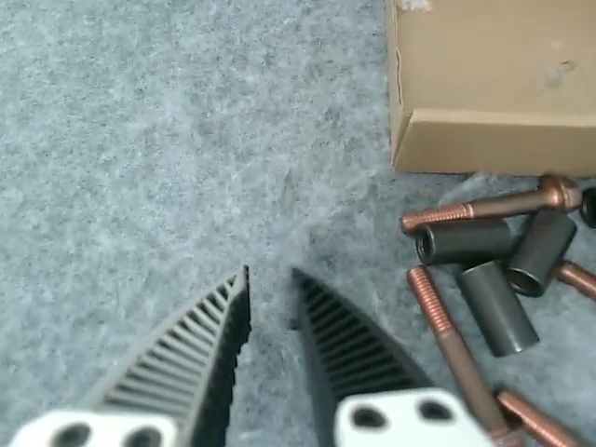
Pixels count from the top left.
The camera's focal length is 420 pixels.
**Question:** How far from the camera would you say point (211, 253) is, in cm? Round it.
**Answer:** Point (211, 253) sits about 19 centimeters away.

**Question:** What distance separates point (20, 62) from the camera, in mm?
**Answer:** Point (20, 62) sits about 236 millimeters away.

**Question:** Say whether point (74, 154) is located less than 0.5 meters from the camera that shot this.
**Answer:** Yes.

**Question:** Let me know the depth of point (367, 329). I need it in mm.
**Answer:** It's about 99 millimeters away.

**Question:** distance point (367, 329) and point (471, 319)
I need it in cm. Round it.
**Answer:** My estimate is 9 centimeters.

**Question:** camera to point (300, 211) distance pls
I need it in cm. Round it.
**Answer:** I'd estimate 19 centimeters.

